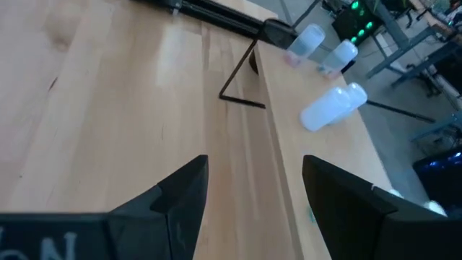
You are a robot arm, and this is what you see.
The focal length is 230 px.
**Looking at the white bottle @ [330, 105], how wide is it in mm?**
32 millimeters.

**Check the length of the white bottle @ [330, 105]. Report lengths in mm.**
66 millimeters.

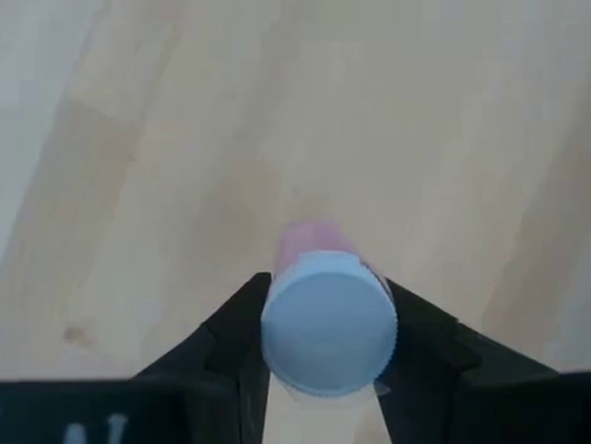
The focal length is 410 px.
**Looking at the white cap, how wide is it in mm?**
26 millimeters.

